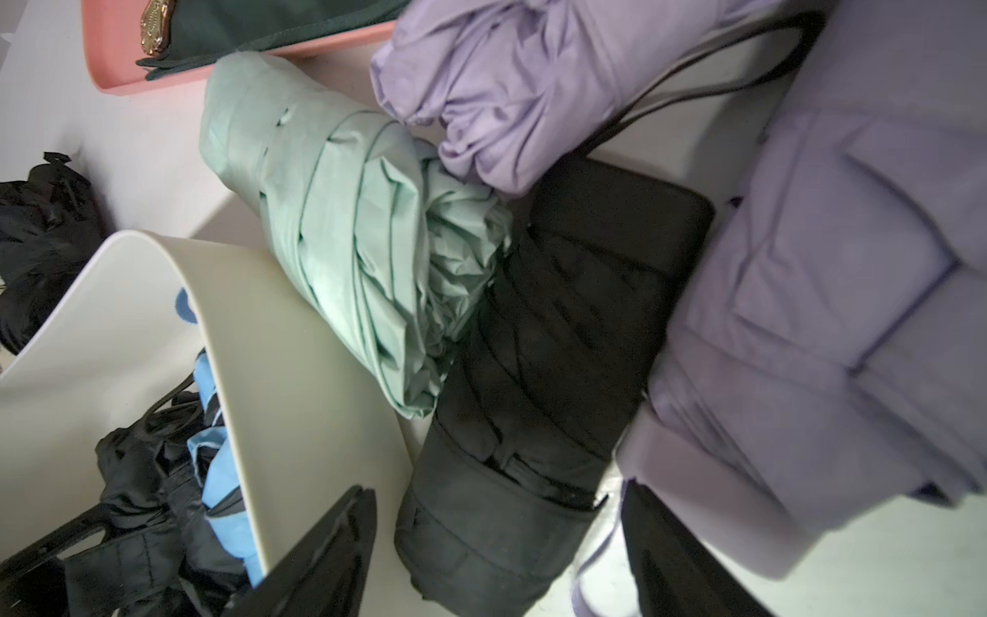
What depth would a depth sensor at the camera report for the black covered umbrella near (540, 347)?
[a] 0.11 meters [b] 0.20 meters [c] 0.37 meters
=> [a]
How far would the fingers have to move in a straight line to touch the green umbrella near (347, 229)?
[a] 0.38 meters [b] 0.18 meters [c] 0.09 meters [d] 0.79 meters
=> [c]
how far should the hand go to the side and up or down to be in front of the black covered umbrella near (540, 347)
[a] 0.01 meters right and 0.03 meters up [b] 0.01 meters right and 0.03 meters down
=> [a]
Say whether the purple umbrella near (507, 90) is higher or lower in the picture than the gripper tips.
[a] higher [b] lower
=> [a]
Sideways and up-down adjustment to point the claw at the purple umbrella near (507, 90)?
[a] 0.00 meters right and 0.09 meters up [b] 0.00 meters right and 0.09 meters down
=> [a]
